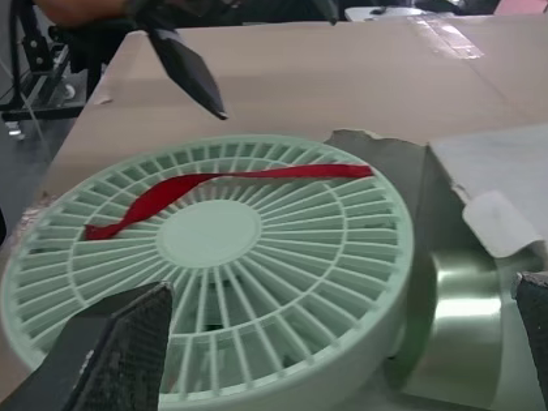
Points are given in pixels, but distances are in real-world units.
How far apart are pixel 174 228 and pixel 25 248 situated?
2.12 inches

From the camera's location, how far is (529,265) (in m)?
0.146

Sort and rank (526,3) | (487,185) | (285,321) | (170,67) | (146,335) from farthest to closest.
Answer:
(526,3) > (170,67) > (487,185) > (285,321) > (146,335)

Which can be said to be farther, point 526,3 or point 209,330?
point 526,3

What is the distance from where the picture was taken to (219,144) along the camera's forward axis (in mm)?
227

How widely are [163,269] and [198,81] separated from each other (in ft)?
0.488

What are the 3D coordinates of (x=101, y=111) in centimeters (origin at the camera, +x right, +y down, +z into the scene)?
(-15.3, -8.2, 46.9)

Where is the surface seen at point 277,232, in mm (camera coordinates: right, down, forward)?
(1, 10, 179)

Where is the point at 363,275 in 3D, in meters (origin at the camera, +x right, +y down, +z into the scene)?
(0.027, 0.022, 0.156)

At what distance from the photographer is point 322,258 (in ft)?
0.541

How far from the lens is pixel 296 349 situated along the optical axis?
138 millimetres

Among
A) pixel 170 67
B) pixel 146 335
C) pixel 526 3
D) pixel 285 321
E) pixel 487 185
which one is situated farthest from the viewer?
pixel 526 3

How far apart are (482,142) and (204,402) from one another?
5.67 inches

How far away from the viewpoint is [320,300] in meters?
0.149

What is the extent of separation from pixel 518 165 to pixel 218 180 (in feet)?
0.384

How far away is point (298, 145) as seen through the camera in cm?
21.7

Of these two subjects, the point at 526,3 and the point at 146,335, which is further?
the point at 526,3

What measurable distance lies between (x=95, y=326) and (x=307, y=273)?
0.311 feet

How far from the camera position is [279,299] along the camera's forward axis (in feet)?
0.510

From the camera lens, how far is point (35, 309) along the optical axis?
16.6cm

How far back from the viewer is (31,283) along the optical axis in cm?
17.5

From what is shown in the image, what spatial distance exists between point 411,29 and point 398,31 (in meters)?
0.020

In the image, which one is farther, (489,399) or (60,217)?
(60,217)
